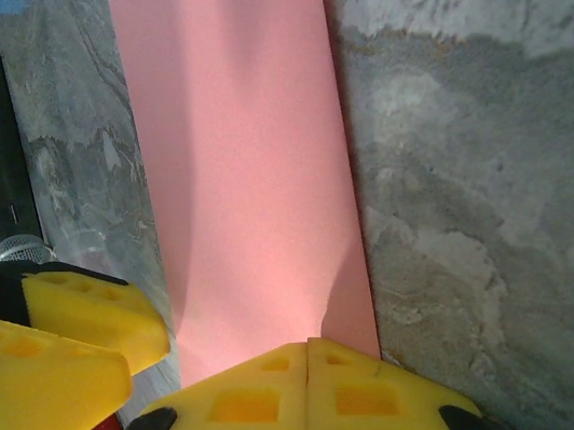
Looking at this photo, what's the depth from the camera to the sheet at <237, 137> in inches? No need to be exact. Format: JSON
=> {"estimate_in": 4}
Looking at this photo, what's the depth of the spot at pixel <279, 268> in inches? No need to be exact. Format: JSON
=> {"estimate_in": 4}
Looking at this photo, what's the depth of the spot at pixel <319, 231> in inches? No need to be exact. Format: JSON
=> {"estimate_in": 3}
